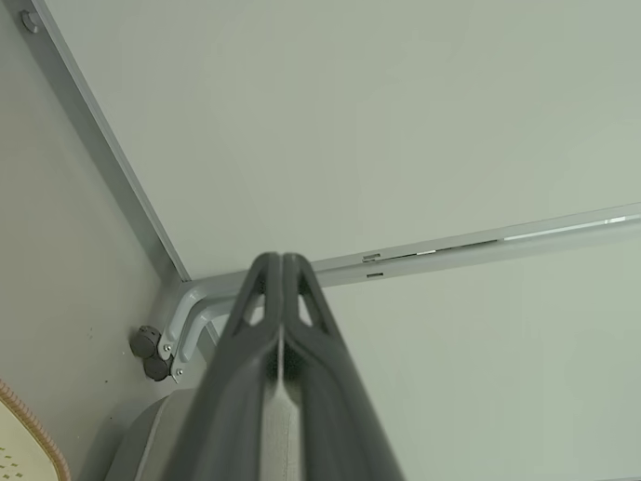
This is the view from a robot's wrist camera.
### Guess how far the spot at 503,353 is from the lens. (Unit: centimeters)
About 110.9 centimeters

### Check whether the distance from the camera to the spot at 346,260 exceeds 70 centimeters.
Yes

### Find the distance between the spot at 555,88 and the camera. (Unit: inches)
About 29.6 inches

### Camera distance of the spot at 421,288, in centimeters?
About 99.5 centimeters

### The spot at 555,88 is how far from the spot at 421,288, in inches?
About 17.5 inches

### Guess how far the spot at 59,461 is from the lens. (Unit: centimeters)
About 44.5 centimeters

